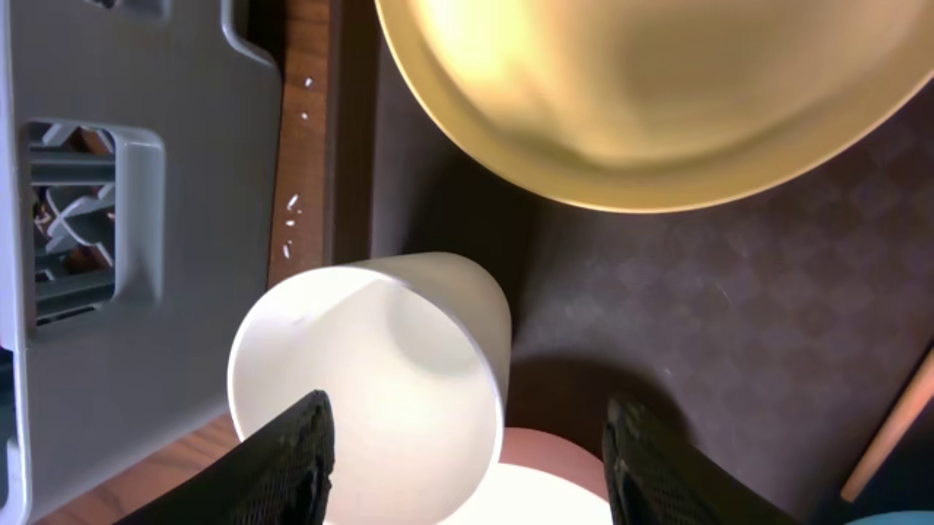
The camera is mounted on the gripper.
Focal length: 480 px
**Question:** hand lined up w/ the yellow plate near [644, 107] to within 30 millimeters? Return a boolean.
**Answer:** False

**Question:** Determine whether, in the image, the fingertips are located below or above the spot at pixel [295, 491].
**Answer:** Above

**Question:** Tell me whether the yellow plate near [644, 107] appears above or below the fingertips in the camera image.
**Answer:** Above

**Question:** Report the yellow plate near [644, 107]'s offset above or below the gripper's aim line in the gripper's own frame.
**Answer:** 51 millimeters up

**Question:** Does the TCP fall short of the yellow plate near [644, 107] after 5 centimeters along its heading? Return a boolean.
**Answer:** True

